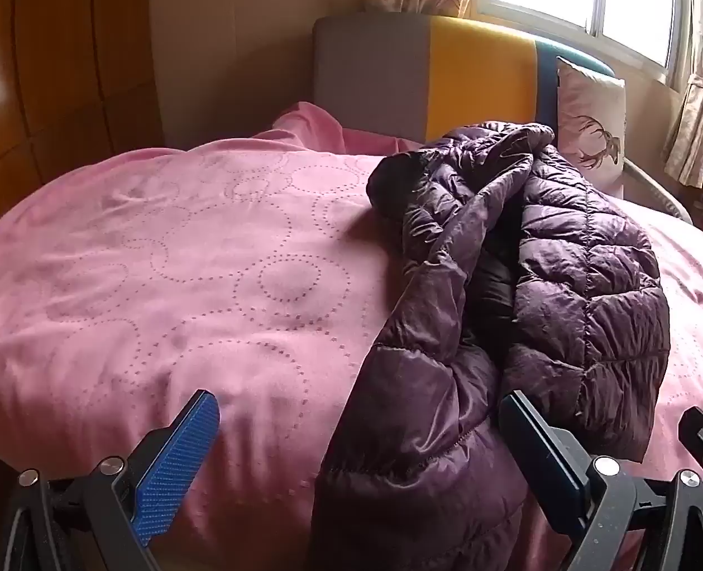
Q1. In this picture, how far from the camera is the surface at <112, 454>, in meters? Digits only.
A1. 0.17

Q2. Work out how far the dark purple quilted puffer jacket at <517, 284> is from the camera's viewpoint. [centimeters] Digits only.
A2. 20

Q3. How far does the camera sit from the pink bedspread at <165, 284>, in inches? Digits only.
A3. 11

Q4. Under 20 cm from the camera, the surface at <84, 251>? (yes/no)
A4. no

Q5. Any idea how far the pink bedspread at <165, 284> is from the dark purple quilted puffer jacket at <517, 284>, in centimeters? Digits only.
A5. 29

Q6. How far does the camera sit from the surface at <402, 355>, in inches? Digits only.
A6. 5

